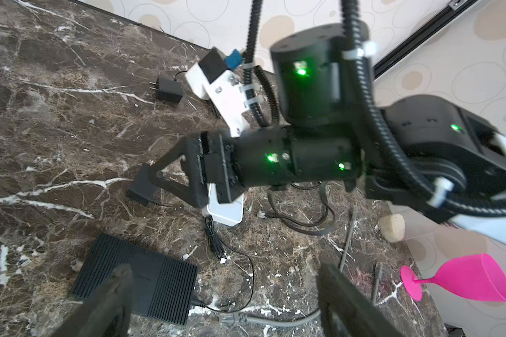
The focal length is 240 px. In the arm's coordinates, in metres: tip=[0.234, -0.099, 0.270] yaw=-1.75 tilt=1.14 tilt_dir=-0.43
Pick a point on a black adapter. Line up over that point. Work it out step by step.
Black adapter: at (168, 90)
Spot straight below the gripper: (116, 308)
Error right in the image ≈ 0.011 m
Error up in the image ≈ 0.336 m
Image right, in the arm's axes = (cos(yaw), sin(yaw)) = (cos(-1.75), sin(-1.75)) = (-0.178, -0.984)
Image up, in the arm's axes = (-sin(yaw), cos(yaw)) = (0.984, -0.178)
Move = error right * image right + error up * image up = 0.011 * (-0.178, -0.984) + 0.336 * (0.984, -0.178) = (0.329, -0.071) m
New position = tip + move = (0.234, -0.099) + (0.329, -0.071) = (0.563, -0.170) m
Distance to move = sqrt(0.329^2 + (-0.071)^2) = 0.337 m
Already lined up (within 0.02 m)? 0.337 >= 0.02, so no
